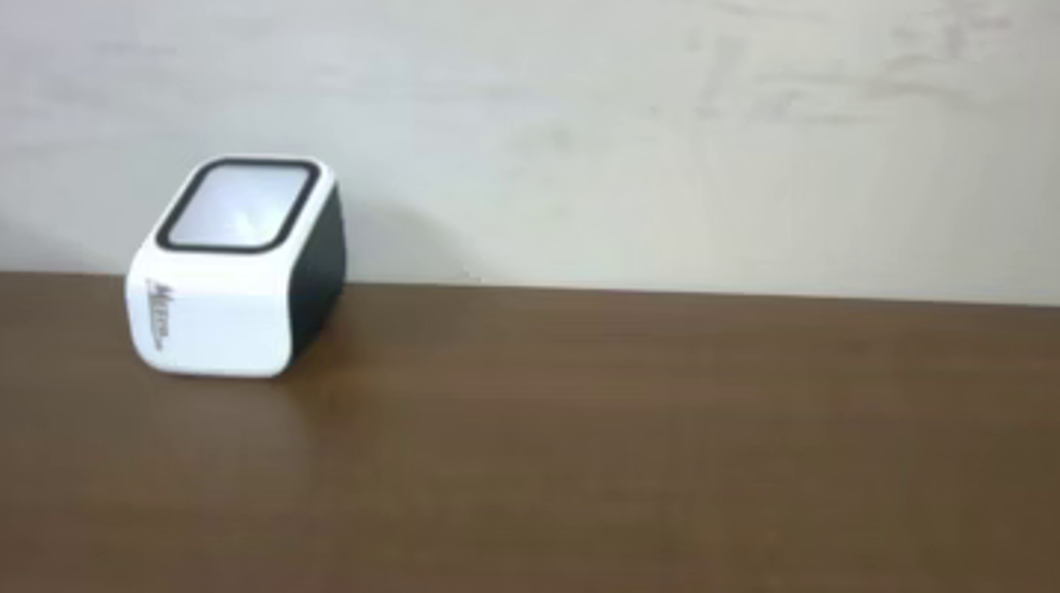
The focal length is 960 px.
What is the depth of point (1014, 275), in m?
0.613
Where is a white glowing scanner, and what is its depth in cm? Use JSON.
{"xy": [240, 266], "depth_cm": 49.8}
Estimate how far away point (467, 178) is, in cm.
60.4
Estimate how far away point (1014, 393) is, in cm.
51.8
